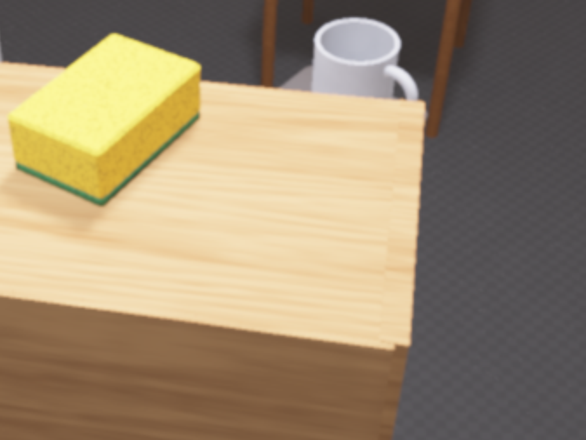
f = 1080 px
Operator: Between the mug at pixel (359, 47) and the sponge at pixel (105, 119), what's closest to the camera?
Robot: The sponge.
Operator: What's the spatial distance between the mug at pixel (359, 47) and pixel (376, 164) (inches)?
Robot: 18.0 inches.
Operator: Please compare pixel (33, 220) and pixel (566, 435) and say which is nearer to the camera.
Robot: Pixel (33, 220).
Operator: Checking: how far is pixel (331, 80) from my camera right now (inches)?
Robot: 40.7 inches.
Operator: What's the depth to pixel (376, 164) (inches)?
Robot: 25.7 inches.
Operator: how far away is pixel (275, 246) from the camera in this shot
In inches, please.
Robot: 23.4 inches.
Operator: please estimate depth for pixel (79, 169)
In inches, please.
Robot: 23.6 inches.
